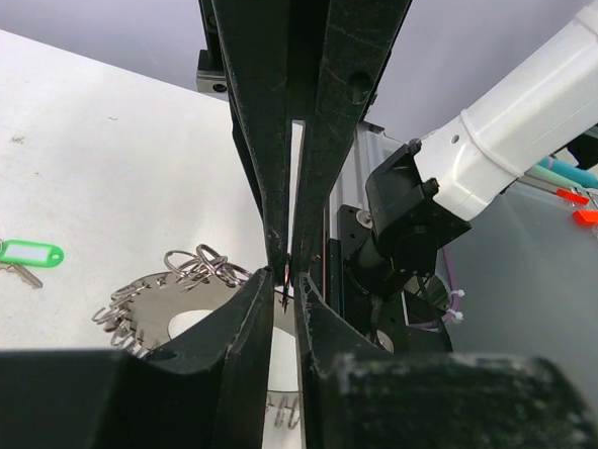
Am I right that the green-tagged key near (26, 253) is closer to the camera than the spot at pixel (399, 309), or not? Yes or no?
Yes

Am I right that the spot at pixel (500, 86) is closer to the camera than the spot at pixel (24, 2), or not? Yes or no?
Yes

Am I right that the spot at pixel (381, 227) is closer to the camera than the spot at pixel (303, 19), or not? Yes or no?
No

